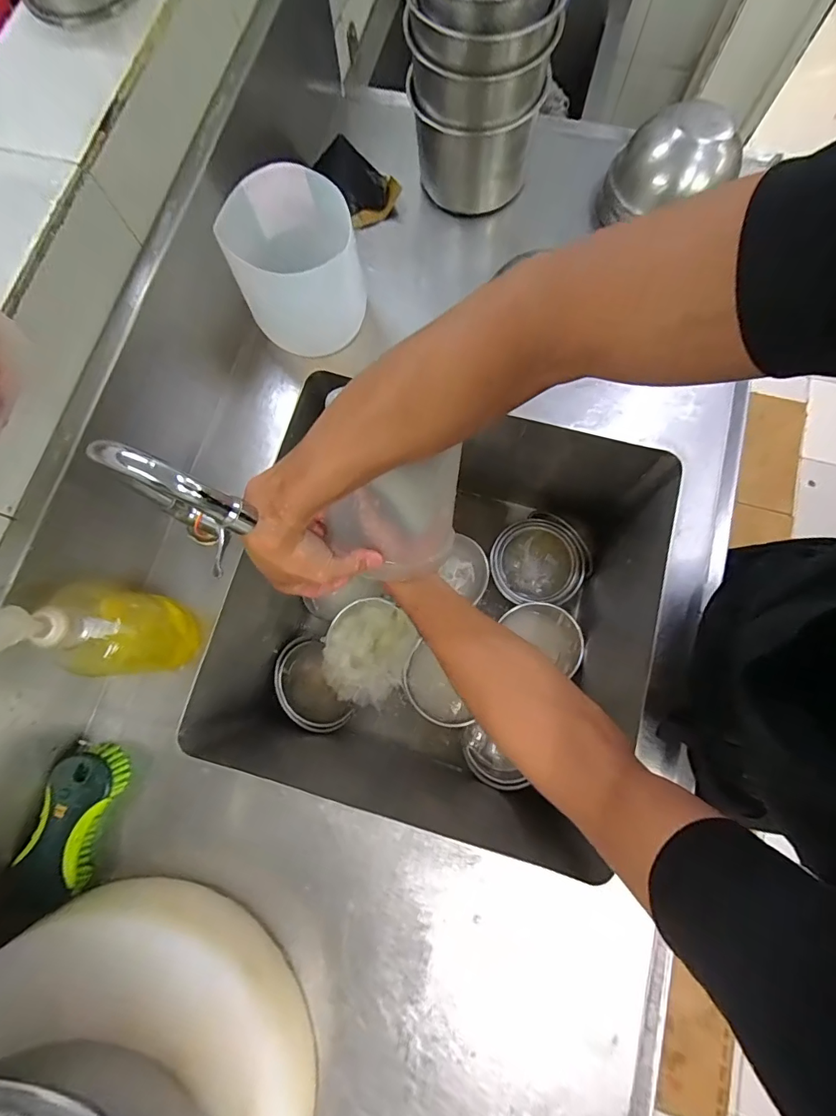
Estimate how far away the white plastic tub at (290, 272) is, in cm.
54.6
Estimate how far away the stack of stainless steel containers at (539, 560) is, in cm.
81.2
